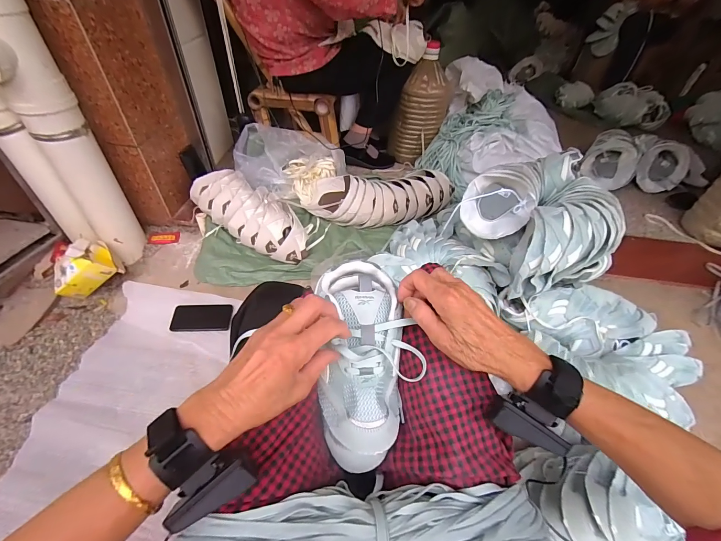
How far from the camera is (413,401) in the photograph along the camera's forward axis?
366 millimetres

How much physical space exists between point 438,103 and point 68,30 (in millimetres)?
1052

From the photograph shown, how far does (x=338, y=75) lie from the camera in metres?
1.140

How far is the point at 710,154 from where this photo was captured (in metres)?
1.554

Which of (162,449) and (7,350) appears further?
(7,350)

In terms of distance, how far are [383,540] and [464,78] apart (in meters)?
1.448

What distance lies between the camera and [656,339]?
0.698 metres

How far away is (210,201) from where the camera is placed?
92.2 centimetres

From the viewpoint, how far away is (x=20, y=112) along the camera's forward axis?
2.207 ft

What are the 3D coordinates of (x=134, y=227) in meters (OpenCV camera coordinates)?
(-0.678, -0.128, 0.953)

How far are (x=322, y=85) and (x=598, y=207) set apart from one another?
975 millimetres

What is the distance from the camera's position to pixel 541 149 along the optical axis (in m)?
1.092

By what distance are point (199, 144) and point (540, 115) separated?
124.3 centimetres

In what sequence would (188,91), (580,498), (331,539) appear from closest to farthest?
(331,539) < (580,498) < (188,91)

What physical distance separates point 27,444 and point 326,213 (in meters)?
0.889

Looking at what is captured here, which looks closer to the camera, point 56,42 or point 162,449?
point 162,449

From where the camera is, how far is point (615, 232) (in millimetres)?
695

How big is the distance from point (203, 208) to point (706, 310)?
149.8 cm

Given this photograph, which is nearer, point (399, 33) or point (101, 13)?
point (101, 13)

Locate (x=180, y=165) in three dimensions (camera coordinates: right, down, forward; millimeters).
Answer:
(-589, -344, 1039)

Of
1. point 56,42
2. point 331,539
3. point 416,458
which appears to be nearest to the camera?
point 331,539

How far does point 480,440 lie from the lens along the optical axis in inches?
13.36

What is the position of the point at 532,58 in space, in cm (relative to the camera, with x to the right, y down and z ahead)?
(111.8, -137.8, 206.9)
